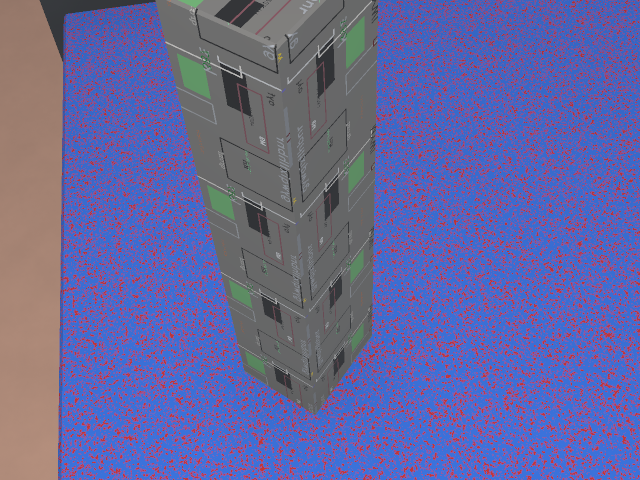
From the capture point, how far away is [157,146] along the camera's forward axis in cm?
45.4

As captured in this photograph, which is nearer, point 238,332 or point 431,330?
point 238,332

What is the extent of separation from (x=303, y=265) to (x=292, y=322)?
1.55 inches

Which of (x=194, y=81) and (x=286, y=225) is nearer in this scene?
(x=194, y=81)

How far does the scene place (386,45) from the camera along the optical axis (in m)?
0.49

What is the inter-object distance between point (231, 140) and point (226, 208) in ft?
0.12

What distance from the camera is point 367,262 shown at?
1.084 ft

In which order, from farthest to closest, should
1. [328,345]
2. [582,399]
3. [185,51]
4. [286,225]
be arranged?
1. [582,399]
2. [328,345]
3. [286,225]
4. [185,51]

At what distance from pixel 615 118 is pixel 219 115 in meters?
0.28

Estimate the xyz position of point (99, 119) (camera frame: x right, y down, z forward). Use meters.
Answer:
(-0.117, -0.064, 0.466)

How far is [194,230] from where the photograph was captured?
1.384ft

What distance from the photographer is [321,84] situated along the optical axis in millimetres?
228

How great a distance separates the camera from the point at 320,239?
0.910 ft

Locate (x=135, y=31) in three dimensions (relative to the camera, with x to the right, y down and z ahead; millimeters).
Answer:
(-106, -120, 505)

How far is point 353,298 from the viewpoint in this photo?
0.34 meters

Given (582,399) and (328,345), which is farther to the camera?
(582,399)

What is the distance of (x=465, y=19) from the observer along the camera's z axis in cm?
50.0

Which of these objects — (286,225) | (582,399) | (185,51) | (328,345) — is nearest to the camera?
(185,51)

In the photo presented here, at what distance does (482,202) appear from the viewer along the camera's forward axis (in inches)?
16.73

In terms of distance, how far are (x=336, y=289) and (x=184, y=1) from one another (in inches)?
5.25

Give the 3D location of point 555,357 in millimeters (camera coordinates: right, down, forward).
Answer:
(101, 50, 376)

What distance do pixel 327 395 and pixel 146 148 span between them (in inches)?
6.66

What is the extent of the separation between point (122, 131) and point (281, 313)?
0.20m
